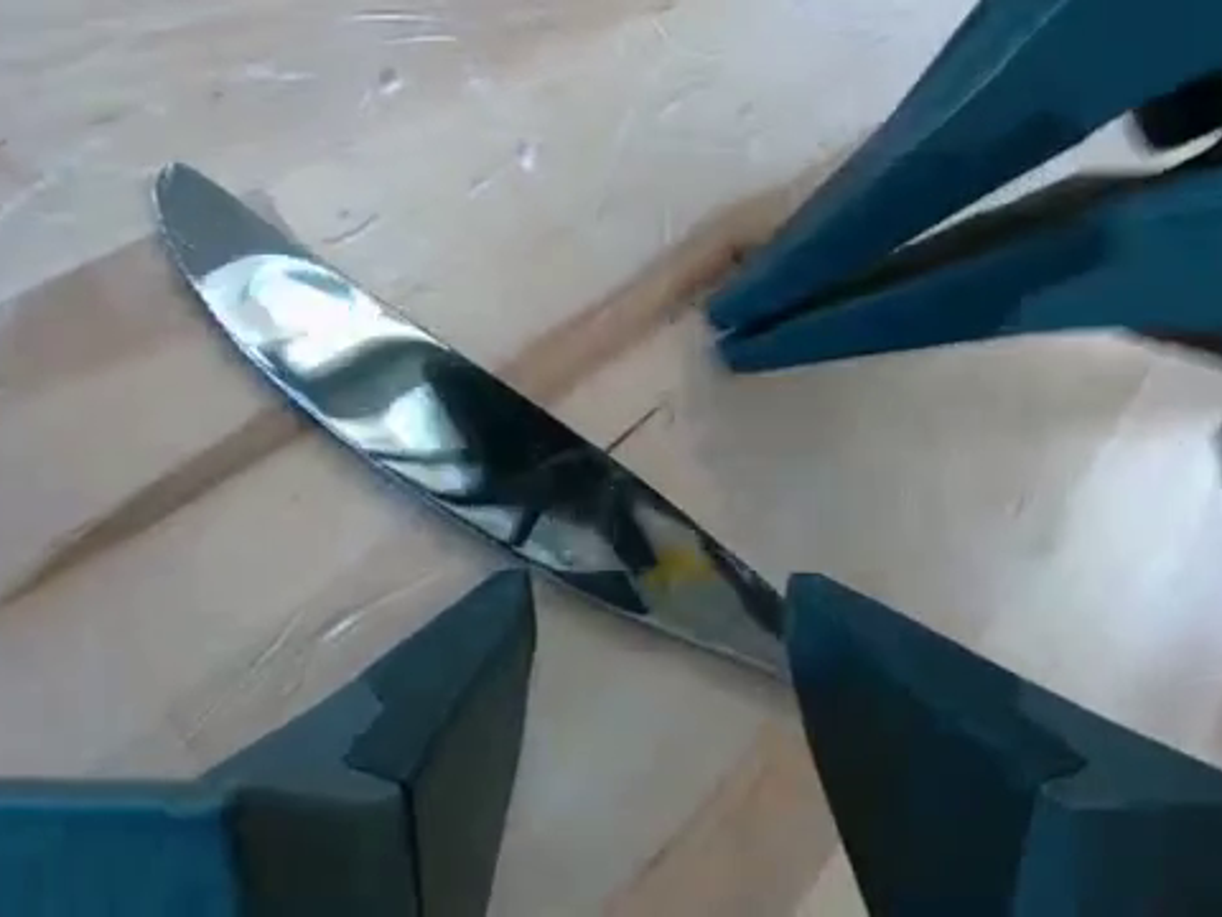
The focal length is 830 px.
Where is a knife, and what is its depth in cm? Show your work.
Location: (423, 411)
Edges: (422, 496), (500, 383)
Size in the image = √((500 − 422)² + (496 − 383)²) = 137 px
Actual size ≈ 1.8 cm
Depth = focal length × actual size ÷ size in the image = 830 × 1.8 ÷ 137 = 10.9 cm
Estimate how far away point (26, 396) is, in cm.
8.4
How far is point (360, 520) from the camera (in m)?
0.101
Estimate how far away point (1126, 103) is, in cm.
9.7
